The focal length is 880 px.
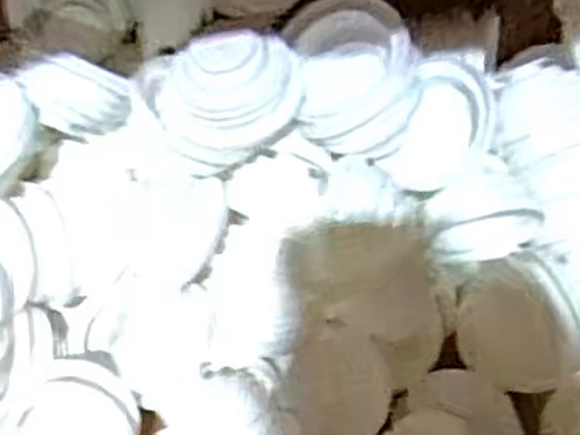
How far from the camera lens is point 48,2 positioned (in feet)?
1.835

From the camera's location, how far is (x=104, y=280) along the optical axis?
1.886ft

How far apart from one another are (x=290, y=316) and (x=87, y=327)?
0.142 meters

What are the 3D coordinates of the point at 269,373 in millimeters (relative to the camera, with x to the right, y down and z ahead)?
(-13, 98, 541)

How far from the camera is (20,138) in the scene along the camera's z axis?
52.9 cm

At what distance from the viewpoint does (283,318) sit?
53.5cm

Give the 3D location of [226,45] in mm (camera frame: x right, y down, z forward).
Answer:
(-37, -95, 508)

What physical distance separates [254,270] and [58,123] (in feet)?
0.494

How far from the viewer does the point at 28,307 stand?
0.550m

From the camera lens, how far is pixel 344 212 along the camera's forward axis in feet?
1.737

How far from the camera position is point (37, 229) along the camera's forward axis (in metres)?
0.557

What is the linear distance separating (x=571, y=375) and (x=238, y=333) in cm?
20.8

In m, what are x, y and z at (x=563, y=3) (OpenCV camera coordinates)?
(0.176, -0.136, 0.614)

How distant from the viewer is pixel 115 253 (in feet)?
1.889

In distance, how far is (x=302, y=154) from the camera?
569mm
